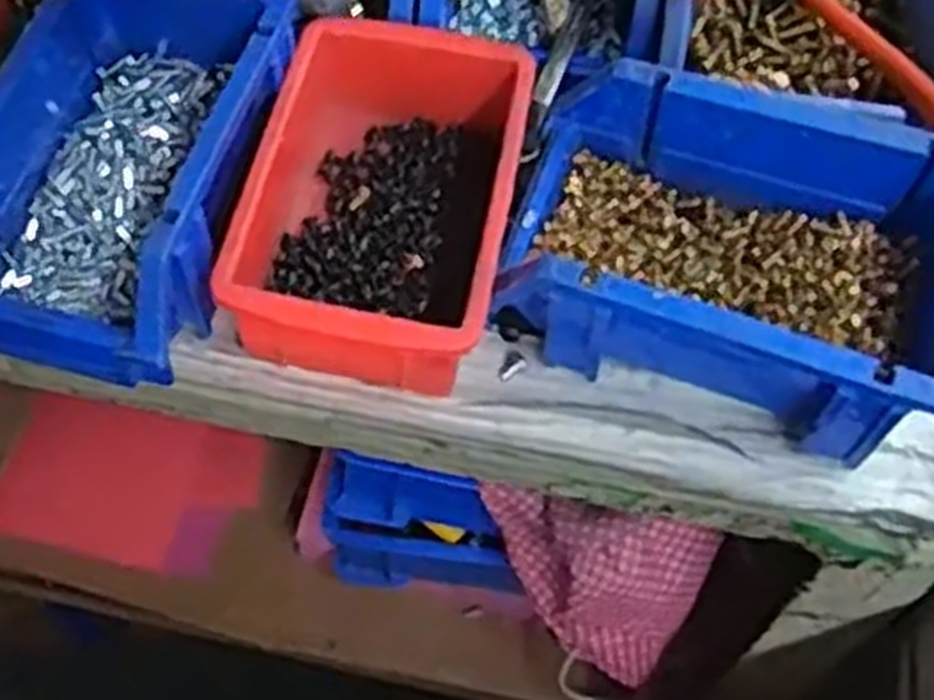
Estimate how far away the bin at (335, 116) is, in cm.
44.6
